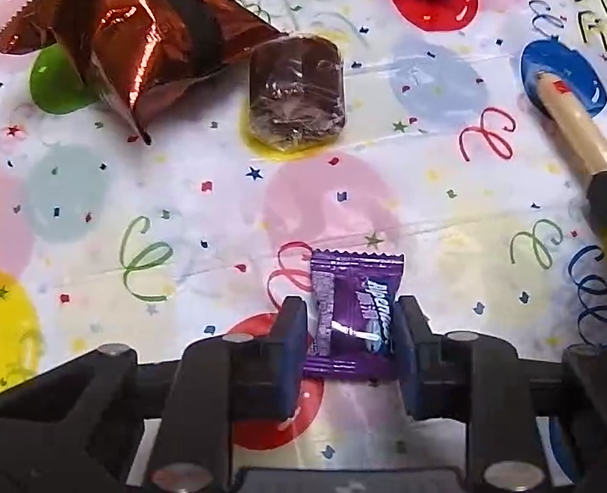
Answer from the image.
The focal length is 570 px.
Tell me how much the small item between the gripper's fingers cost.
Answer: Can't tell from the photo.
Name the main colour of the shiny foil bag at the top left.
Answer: The shiny foil bag is a coppery brown.
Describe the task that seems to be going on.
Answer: Picking up a small wrapped sweet.
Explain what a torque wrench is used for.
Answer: A torque wrench is used to tighten a bolt or nut to a specific torque.
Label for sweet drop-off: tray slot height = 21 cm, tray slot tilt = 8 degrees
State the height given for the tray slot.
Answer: The tray slot height is given as 21 cm.
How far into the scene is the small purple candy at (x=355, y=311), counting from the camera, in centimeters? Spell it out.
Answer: sixteen centimetres
